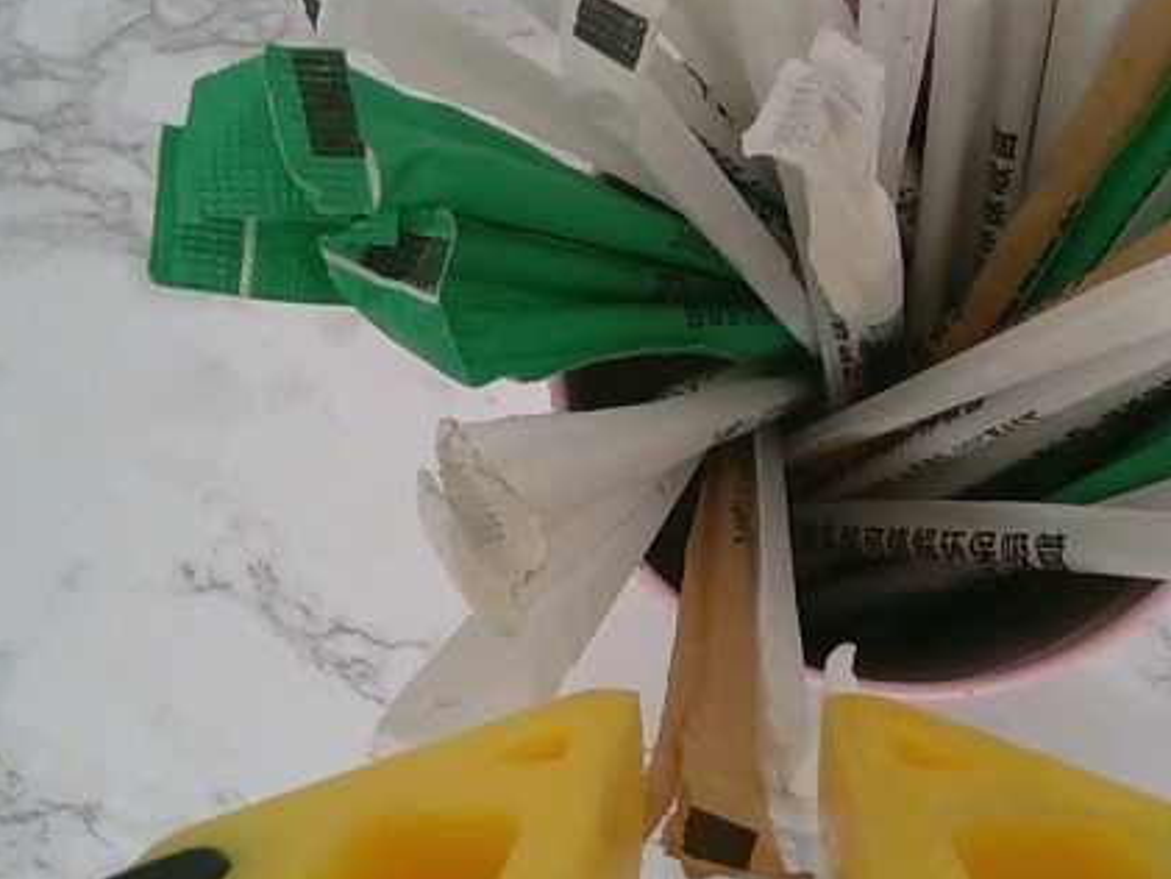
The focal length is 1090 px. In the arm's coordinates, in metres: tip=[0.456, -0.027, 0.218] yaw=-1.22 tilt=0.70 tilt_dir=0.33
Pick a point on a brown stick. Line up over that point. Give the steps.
Brown stick: pixel (724, 666)
Spot straight below the gripper: (735, 743)
Offset right in the picture: about -0.001 m
Offset up in the picture: about 0.006 m
Picture right, in the arm's axes = (cos(yaw), sin(yaw)) = (cos(-1.22), sin(-1.22)) = (0.344, -0.939)
Picture up, in the arm's axes = (-sin(yaw), cos(yaw)) = (0.939, 0.344)
Move = offset right * picture right + offset up * picture up = -0.001 * (0.344, -0.939) + 0.006 * (0.939, 0.344) = (0.005, 0.003) m
Goal = tip + move = (0.456, -0.027) + (0.005, 0.003) = (0.461, -0.024) m
Distance to move = sqrt(0.005^2 + 0.003^2) = 0.006 m
Lined up before moving (within 0.02 m)? 0.006 < 0.02, so yes
